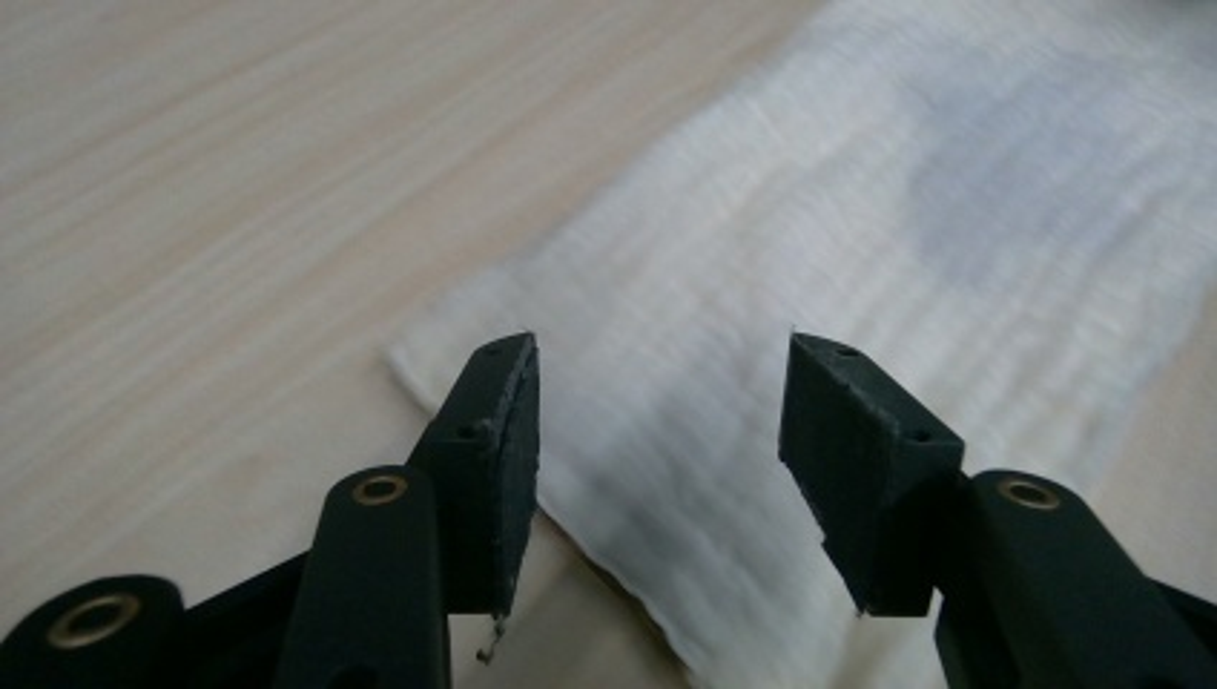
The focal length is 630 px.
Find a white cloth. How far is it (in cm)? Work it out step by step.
Pixel: (937, 196)
Edge pixels: (719, 101), (1093, 486)
Size in the image = √((1093 − 719)² + (486 − 101)²) = 537 px
Real size ≈ 14.5 cm
Distance = focal length × real size ÷ size in the image = 630 × 14.5 ÷ 537 = 17.0 cm
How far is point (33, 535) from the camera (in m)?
0.131
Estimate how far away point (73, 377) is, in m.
0.148
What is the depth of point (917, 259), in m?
0.173
